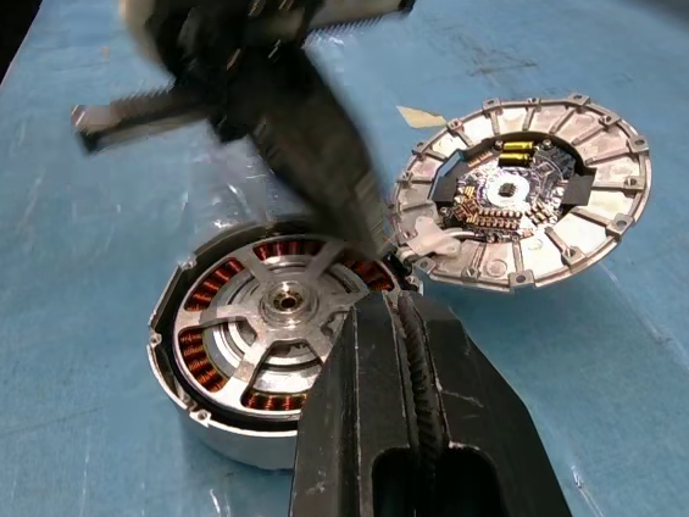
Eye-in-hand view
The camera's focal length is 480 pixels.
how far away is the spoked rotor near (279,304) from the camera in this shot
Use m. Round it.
0.17
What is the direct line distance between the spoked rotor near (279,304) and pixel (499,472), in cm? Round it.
12
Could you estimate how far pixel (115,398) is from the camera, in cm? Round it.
18
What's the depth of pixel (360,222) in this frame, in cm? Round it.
15
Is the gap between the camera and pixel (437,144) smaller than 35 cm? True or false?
true
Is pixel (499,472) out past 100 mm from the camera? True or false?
false
